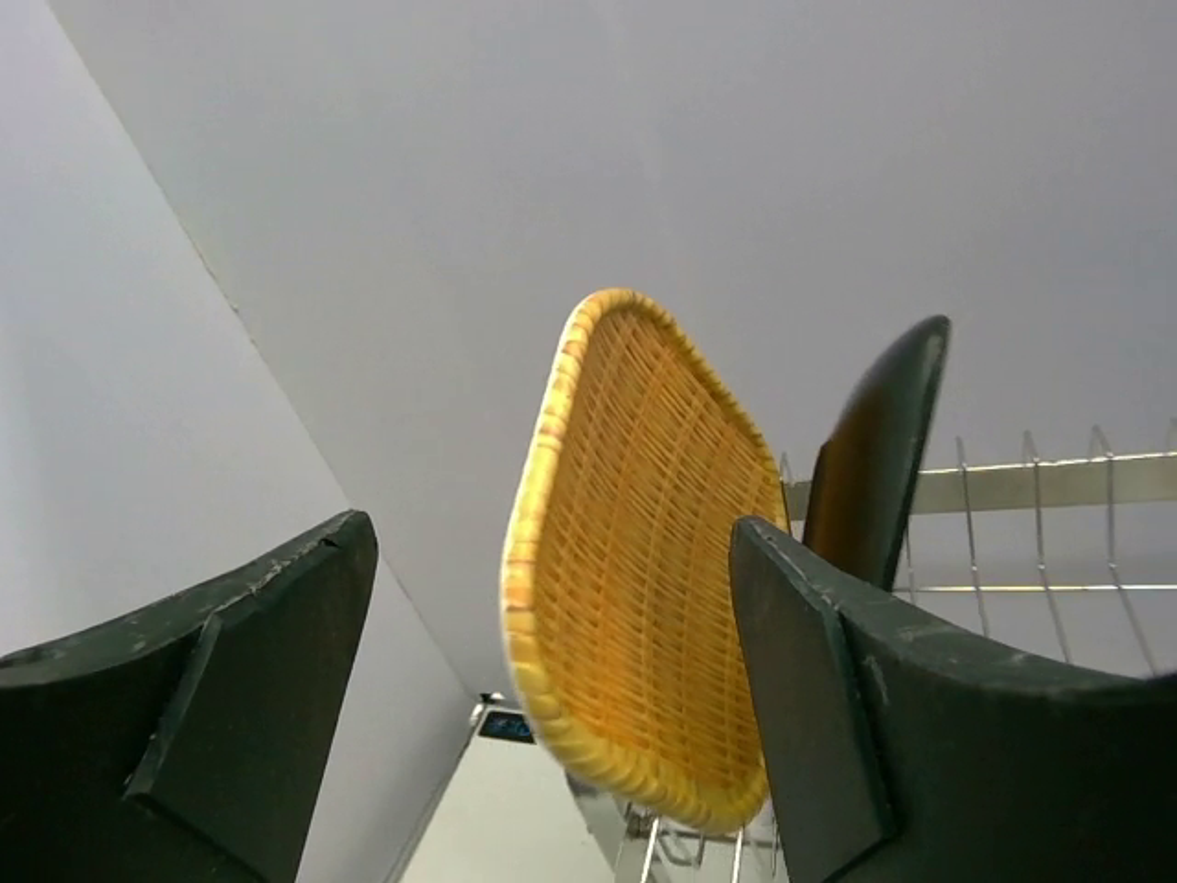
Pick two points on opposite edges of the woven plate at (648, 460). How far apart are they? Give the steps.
Real size ≈ 19.3 cm
Opposite edges: (625, 794), (662, 310)
Apparent size = √((662 - 625)² + (794 - 310)²) = 485 px
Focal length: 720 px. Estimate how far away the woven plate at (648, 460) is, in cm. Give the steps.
Depth = focal length · real size / apparent size = 720 · 19.3 / 485 = 28.7 cm
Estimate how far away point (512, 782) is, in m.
0.737
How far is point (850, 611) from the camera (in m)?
0.090
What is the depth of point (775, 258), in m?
0.442
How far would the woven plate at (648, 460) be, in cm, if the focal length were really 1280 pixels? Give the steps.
Depth = focal length · real size / apparent size = 1280 · 19.3 / 485 = 50.9 cm
